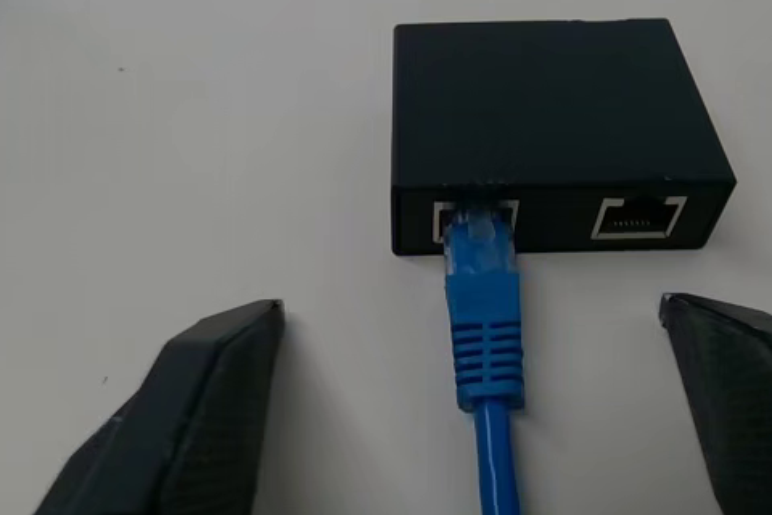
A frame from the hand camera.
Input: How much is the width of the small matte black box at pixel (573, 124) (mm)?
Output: To grasp the small matte black box at pixel (573, 124), the gripper must open about 52 millimeters.
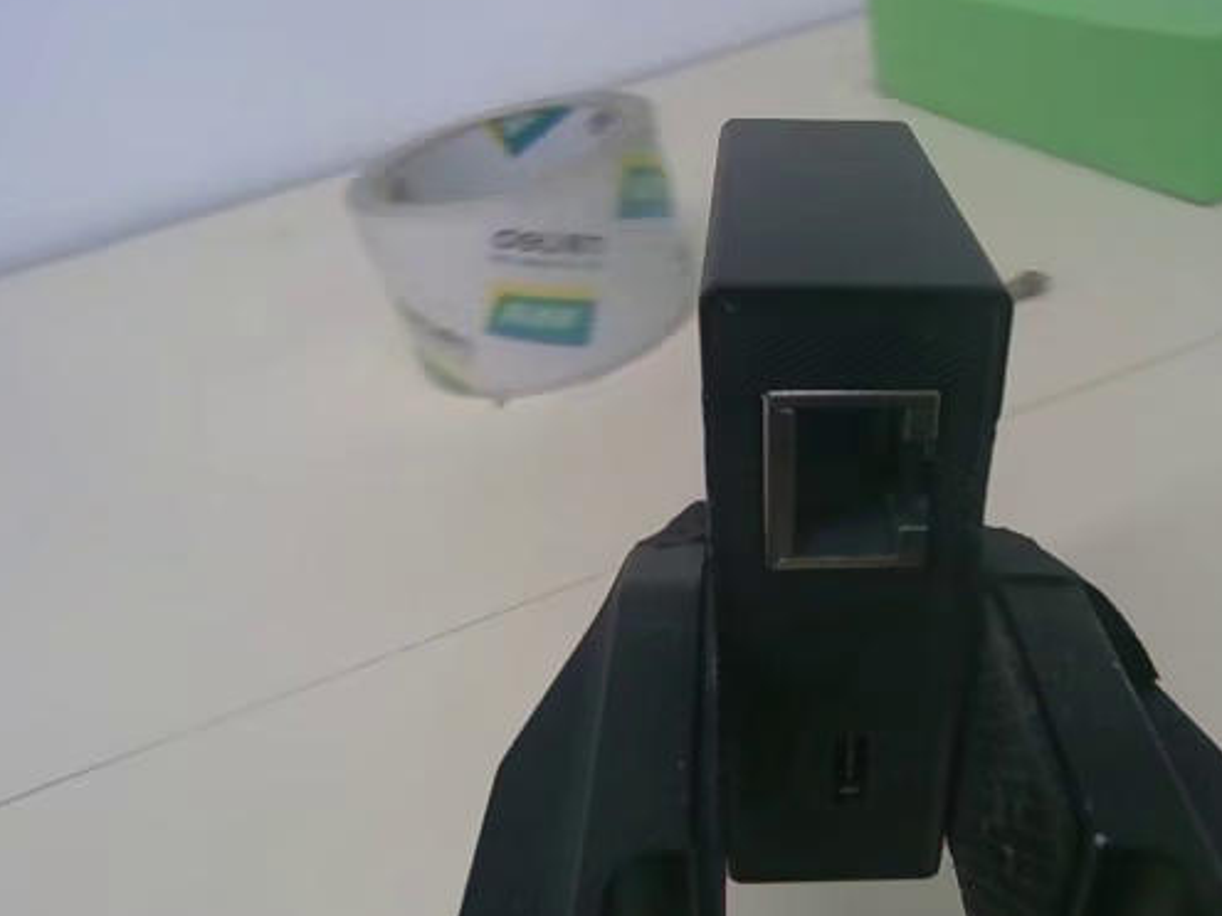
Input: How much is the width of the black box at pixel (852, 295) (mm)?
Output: To grasp the black box at pixel (852, 295), the gripper must open about 20 millimeters.
